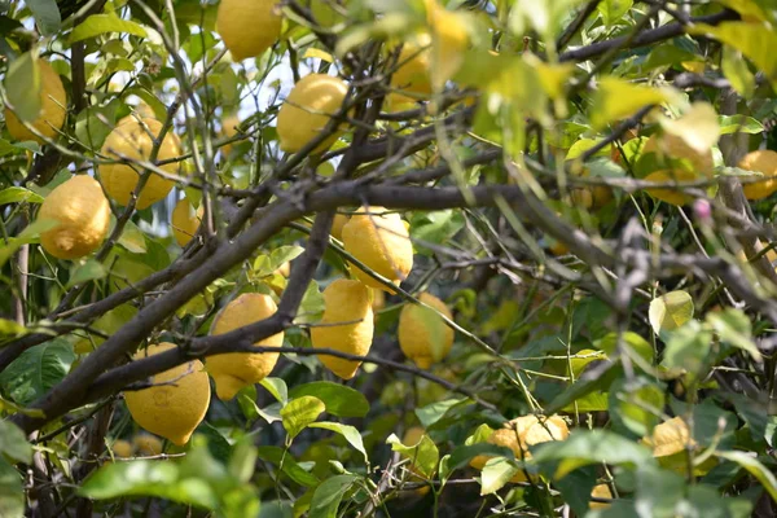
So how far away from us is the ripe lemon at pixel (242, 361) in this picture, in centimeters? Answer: 130.8 centimeters
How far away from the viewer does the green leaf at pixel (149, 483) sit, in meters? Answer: 0.953 meters
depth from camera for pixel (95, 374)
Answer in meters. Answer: 1.220 meters
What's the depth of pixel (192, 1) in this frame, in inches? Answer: 67.1 inches
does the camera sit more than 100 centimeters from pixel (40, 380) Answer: yes
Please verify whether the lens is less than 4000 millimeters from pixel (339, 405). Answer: yes
